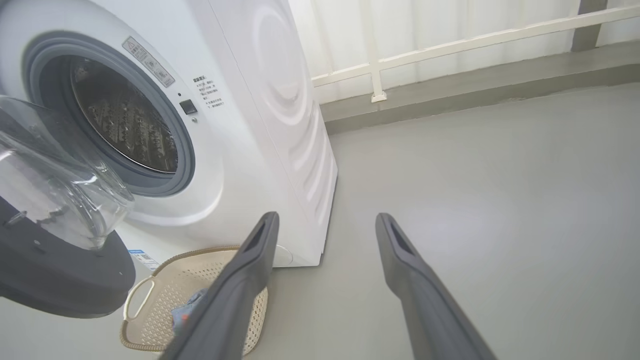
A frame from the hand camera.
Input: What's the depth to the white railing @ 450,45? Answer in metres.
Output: ~1.030 m
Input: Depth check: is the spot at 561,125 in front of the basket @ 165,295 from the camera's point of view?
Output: no
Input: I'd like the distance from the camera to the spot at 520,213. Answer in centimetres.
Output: ~59.6 cm
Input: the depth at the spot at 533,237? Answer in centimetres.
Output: ~54.0 cm
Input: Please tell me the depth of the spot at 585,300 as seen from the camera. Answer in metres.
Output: ~0.420 m
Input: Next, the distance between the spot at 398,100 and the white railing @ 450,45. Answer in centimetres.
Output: ~29.7 cm
